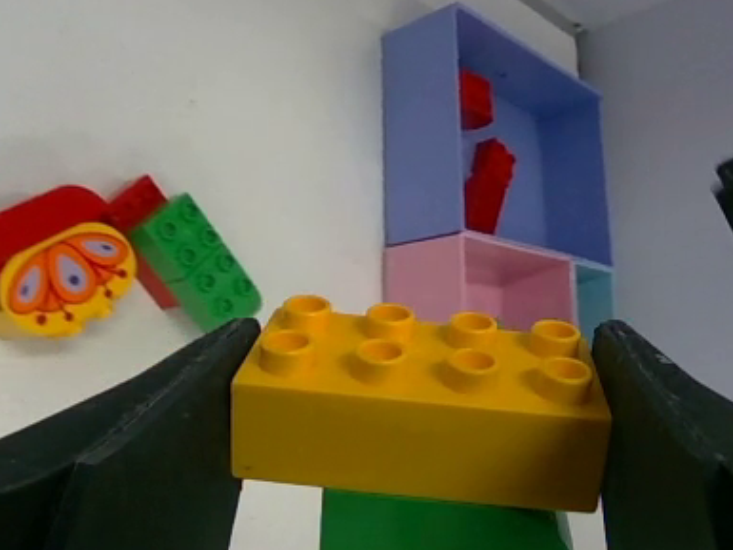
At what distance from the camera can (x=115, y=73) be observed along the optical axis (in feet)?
1.314

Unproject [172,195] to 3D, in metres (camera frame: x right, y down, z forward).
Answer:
(-0.105, -0.044, 0.416)

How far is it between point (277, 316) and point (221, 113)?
32.8cm

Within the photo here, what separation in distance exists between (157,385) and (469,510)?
56 mm

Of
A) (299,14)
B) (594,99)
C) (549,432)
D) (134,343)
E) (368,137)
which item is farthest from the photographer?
(594,99)

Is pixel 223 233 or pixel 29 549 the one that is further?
pixel 223 233

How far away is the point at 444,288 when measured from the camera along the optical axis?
486mm

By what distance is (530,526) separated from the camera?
0.126 m

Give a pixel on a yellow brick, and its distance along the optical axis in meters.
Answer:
(423, 404), 0.118 meters

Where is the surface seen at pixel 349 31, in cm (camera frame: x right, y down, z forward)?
(-1.2, -17.6, 53.6)

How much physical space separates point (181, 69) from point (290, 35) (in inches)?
3.69

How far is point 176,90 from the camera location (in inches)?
16.77

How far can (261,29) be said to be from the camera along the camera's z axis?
1.566ft

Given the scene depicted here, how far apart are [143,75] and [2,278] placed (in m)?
0.147

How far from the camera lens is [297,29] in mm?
500

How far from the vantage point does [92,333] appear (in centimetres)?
37.5

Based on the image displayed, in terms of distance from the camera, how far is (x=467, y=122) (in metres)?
0.594

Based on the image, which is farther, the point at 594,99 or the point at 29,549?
the point at 594,99
